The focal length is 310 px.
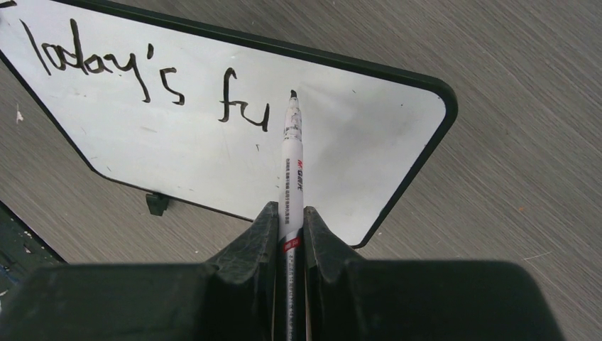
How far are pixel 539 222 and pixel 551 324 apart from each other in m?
0.373

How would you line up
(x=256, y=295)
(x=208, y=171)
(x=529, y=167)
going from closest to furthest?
(x=256, y=295) < (x=208, y=171) < (x=529, y=167)

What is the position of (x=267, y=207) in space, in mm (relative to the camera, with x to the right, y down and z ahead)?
(-13, 15, 138)

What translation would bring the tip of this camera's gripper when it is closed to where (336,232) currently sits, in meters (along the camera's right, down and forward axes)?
(0.041, 0.039, 0.150)

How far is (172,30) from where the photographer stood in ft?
0.531

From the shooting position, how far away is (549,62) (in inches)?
12.08

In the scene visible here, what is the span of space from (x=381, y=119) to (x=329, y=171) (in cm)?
6.2

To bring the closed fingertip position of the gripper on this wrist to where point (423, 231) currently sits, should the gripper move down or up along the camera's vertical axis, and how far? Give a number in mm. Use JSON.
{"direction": "down", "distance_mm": 45}

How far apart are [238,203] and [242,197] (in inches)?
0.57

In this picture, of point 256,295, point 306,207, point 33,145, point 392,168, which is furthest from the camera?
point 33,145

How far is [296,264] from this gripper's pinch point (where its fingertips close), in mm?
44

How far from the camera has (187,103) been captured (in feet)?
0.664

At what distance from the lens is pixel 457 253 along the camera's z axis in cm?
33.3

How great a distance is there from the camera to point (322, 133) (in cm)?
19.3

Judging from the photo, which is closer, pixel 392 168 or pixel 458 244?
pixel 392 168

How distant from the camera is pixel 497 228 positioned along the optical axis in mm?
326

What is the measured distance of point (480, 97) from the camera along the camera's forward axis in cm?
31.6

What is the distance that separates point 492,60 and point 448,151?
0.102 m

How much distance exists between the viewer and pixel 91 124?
250 millimetres

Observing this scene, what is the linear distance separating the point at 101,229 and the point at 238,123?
0.278 m

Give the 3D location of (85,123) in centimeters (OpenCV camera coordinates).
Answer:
(-17.4, -4.2, 25.0)

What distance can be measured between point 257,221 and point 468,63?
305 millimetres

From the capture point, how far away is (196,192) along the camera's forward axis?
11.94 inches

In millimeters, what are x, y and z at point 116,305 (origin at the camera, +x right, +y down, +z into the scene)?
(-19, 14, 31)

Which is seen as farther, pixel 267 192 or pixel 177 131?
pixel 267 192

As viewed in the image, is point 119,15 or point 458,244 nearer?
point 119,15

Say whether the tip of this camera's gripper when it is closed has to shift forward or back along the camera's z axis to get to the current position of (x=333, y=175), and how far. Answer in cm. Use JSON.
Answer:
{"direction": "forward", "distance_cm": 7.6}
